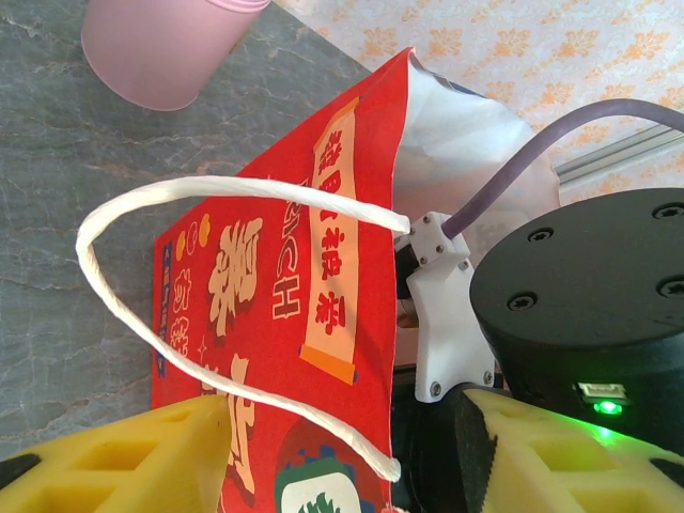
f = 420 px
the surface at (650,97) distance to camera (inches) = 27
depth at the surface at (586,30) (inches) = 23
camera-to-surface at (572,261) distance (inches) = 4
